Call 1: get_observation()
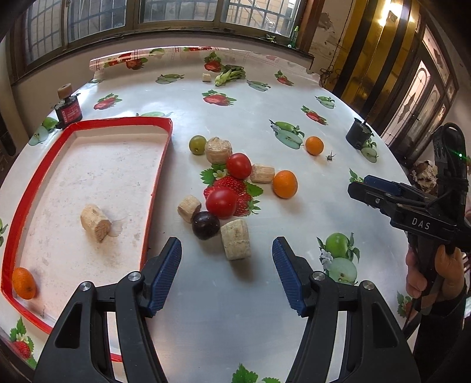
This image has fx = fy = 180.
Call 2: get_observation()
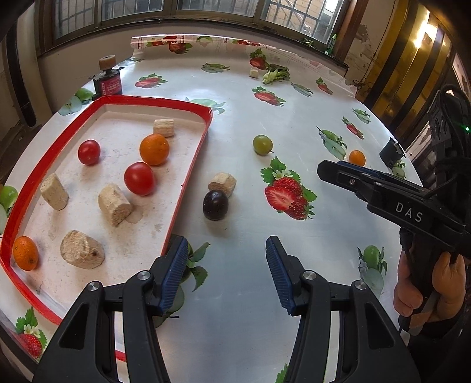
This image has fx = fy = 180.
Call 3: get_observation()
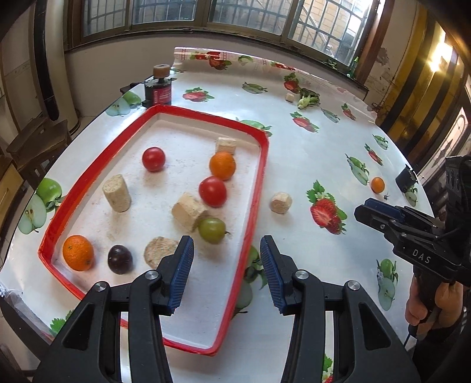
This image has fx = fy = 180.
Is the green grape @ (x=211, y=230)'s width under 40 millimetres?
yes

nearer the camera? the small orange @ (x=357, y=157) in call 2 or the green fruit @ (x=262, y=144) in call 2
the green fruit

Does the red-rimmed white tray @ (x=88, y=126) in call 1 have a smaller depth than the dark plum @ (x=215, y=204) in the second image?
no

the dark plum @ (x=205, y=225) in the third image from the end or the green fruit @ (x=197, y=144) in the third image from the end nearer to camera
the dark plum

